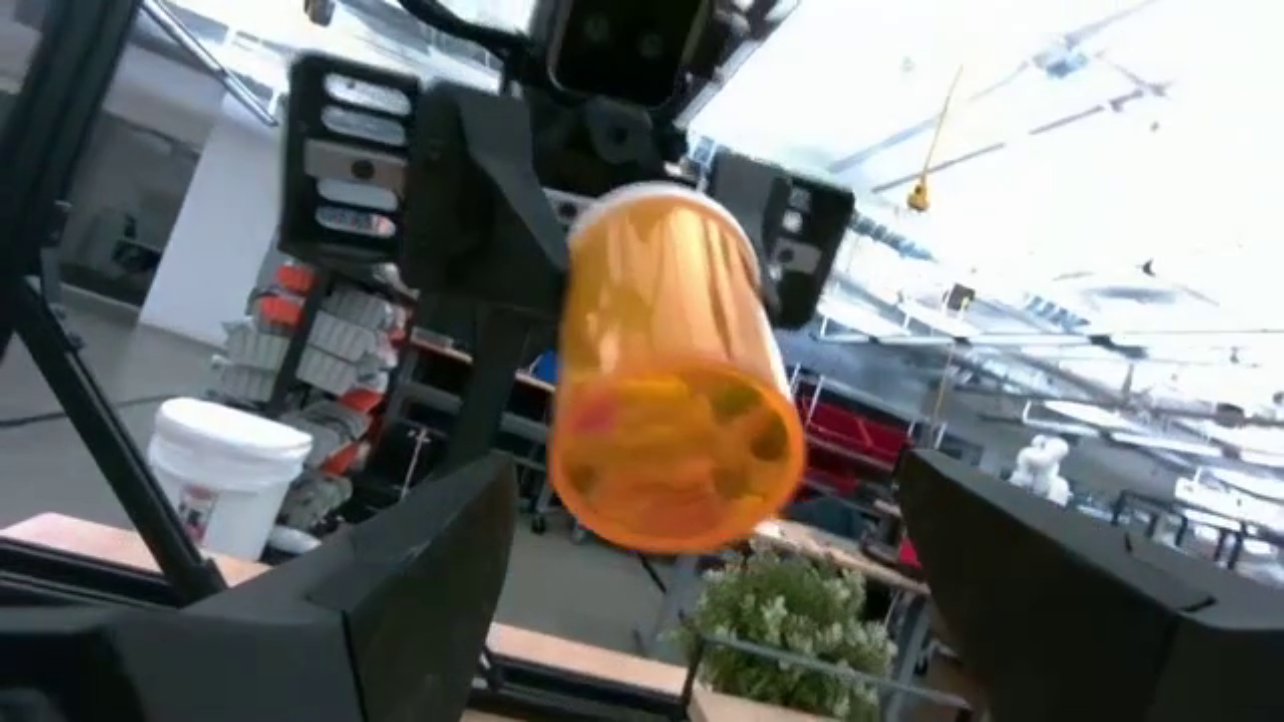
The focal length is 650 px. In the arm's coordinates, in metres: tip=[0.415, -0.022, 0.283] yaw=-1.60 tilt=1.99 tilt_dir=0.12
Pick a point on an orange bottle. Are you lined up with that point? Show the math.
Orange bottle: pixel (675, 448)
Where the gripper would land if lowered straight down: (702, 489)
Offset right in the picture ≈ -0.007 m
Offset up in the picture ≈ -0.008 m, ignoring height (the point only appears above the landing spot because of the viewpoint)
Picture right, in the arm's axes = (cos(yaw), sin(yaw)) = (cos(-1.60), sin(-1.60)) = (-0.029, -1.000)
Picture up, in the arm's axes = (-sin(yaw), cos(yaw)) = (1.000, -0.029)
Move = offset right × picture right + offset up × picture up = -0.007 × (-0.029, -1.000) + (-0.008) × (1.000, -0.029) = (-0.008, 0.007) m
New position = tip + move = (0.415, -0.022) + (-0.008, 0.007) = (0.407, -0.015) m
Length of the move = √((-0.008)² + 0.007²) = 0.011 m
Lined up (within 0.02 m)? 0.011 < 0.02, so yes
